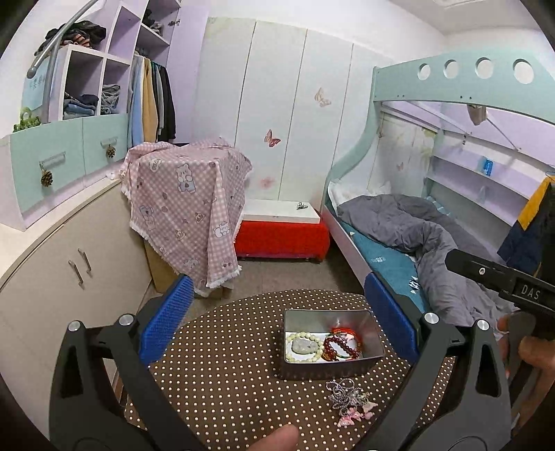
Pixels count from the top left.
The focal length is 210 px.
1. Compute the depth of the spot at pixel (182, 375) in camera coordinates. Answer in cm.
21.8
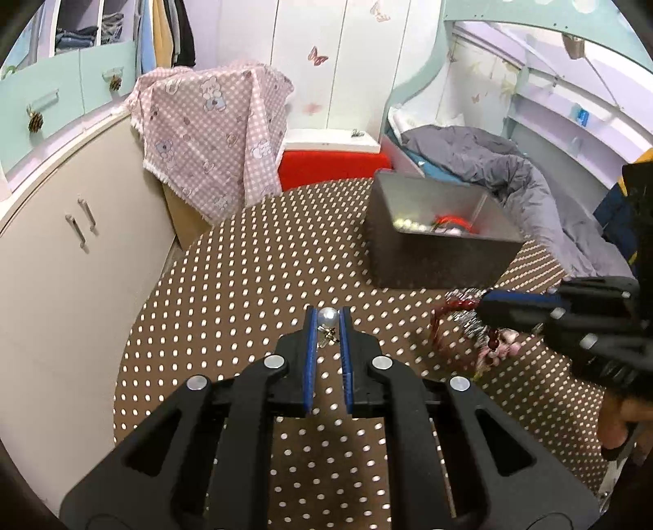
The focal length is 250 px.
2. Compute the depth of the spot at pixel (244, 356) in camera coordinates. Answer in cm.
15.9
